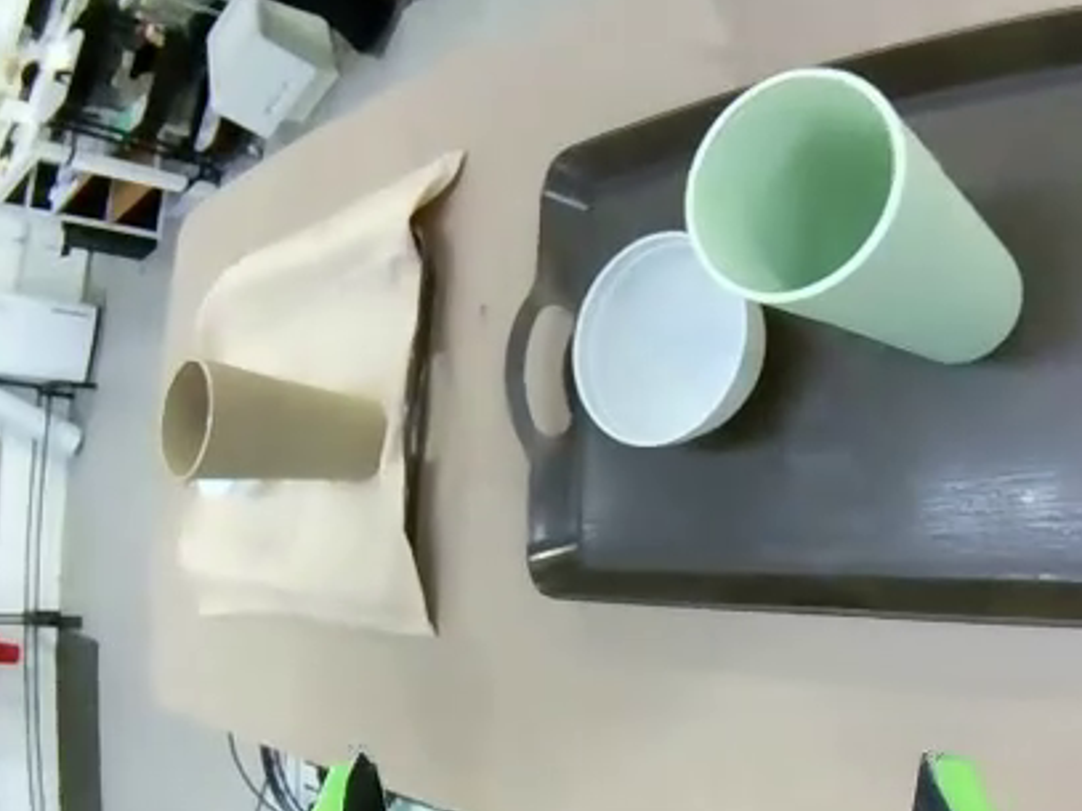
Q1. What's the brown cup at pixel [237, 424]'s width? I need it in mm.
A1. about 70 mm

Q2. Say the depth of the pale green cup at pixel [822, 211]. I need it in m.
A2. about 0.389 m

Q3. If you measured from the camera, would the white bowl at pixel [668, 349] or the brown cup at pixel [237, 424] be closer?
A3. the white bowl

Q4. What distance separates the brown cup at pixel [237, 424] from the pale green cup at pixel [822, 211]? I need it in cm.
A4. about 41.8 cm

